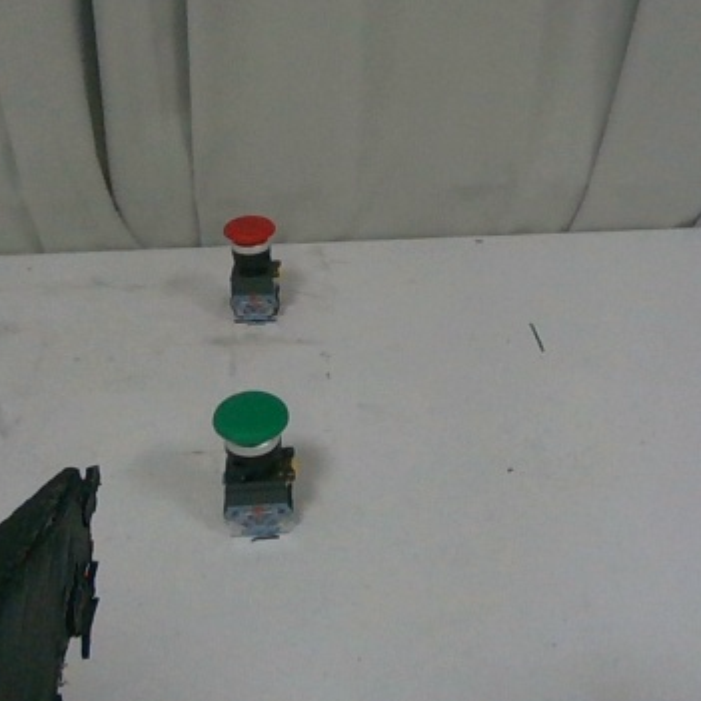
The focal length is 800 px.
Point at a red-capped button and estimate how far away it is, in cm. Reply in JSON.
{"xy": [246, 232], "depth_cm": 58.1}
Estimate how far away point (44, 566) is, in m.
0.085
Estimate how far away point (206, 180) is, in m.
0.668
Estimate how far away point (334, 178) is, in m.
0.673
